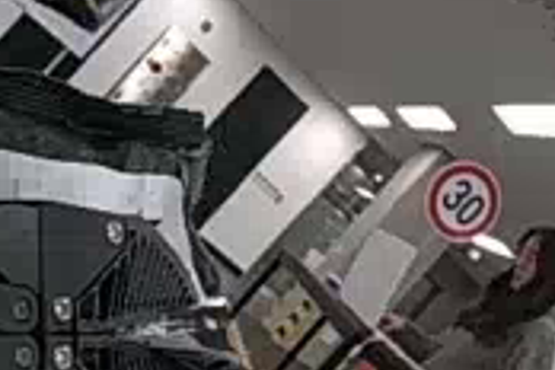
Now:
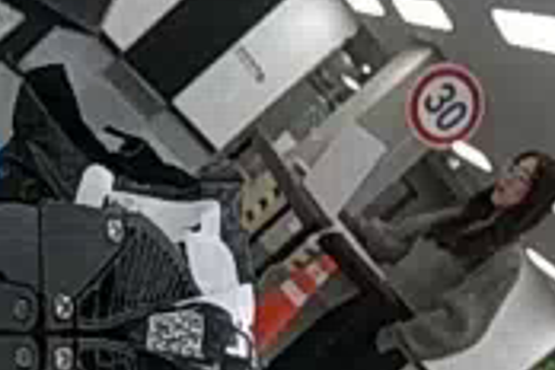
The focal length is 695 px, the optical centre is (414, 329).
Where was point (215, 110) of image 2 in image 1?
[239, 235]
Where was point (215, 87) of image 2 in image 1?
[237, 214]
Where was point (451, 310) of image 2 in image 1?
out of view
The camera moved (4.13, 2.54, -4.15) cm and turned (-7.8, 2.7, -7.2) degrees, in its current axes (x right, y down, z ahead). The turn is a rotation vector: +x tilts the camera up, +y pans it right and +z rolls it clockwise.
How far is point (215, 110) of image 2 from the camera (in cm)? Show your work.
Match in image 1: (239, 235)
Lens distortion: small
Without the rotation = (239, 235) rotated by (7.8, -2.7, 7.2) degrees = (218, 110)
Disparity in x = 218 - 215 = 3 px, too small to triangulate
Estimated depth ~ 652.7 cm
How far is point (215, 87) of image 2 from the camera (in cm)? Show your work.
Match in image 1: (237, 214)
Lens distortion: small
Without the rotation = (237, 214) rotated by (7.8, -2.7, 7.2) degrees = (218, 87)
Disparity in x = 218 - 215 = 3 px, too small to triangulate
Estimated depth ~ 646.3 cm
